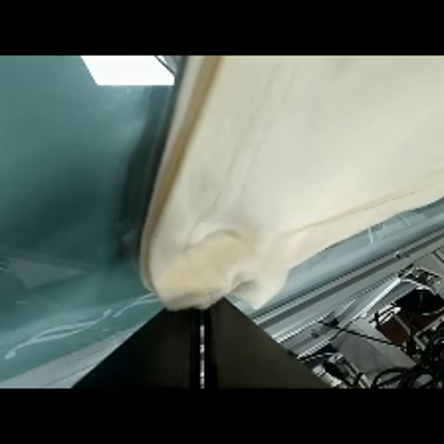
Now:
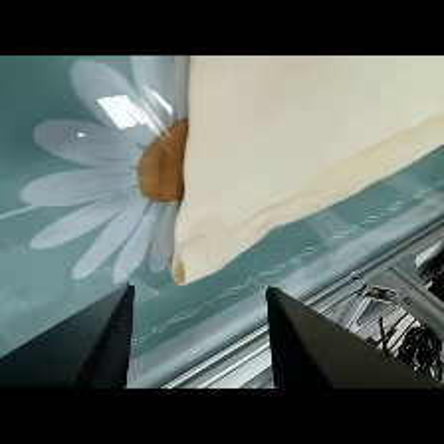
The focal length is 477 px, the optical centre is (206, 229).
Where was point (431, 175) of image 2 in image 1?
out of view
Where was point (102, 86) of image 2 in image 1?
out of view
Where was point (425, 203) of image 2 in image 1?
out of view
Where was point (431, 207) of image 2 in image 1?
out of view
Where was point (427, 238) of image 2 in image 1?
out of view
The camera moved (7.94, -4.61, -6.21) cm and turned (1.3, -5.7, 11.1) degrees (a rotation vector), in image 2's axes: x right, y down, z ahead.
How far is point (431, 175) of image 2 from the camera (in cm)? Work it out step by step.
Match in image 1: out of view, so can't triangulate
Depth ≈ 38.8 cm
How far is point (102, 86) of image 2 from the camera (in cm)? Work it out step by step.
Match in image 1: out of view, so can't triangulate
Depth ≈ 14.2 cm
